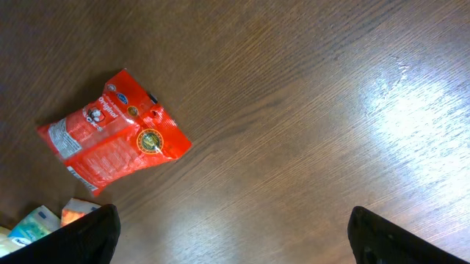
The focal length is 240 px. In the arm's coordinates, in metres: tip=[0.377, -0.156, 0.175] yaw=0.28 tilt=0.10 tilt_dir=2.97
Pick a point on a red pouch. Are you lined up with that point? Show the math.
Red pouch: at (114, 136)
Going straight down, the gripper lands at: (248, 100)
Offset right in the image: about -0.142 m
Offset up in the image: about -0.033 m
Image right, in the arm's axes = (cos(yaw), sin(yaw)) = (cos(0.28), sin(0.28)) = (0.961, 0.276)
Image up, in the arm's axes = (-sin(yaw), cos(yaw)) = (-0.276, 0.961)
Move = offset right * image right + offset up * image up = -0.142 * (0.961, 0.276) + (-0.033) * (-0.276, 0.961) = (-0.127, -0.071) m
New position = tip + move = (0.377, -0.156) + (-0.127, -0.071) = (0.250, -0.227) m
Distance to move = sqrt((-0.127)^2 + (-0.071)^2) = 0.145 m
Lined up (within 0.02 m)? 0.145 >= 0.02, so no
